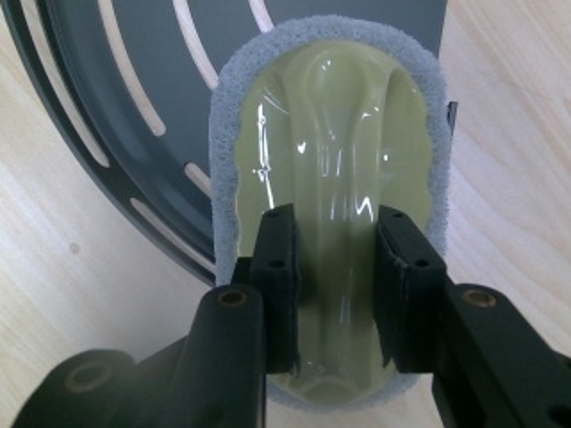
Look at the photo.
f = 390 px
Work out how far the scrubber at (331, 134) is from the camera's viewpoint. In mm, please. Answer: ~91 millimeters
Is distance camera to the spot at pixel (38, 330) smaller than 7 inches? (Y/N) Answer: N
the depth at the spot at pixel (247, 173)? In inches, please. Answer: ~4.4 inches
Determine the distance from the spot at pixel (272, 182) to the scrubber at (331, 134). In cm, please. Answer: ~2.3 centimeters
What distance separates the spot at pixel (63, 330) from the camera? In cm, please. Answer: ~23.7 centimeters
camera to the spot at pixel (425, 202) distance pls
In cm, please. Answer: ~12.8 centimeters
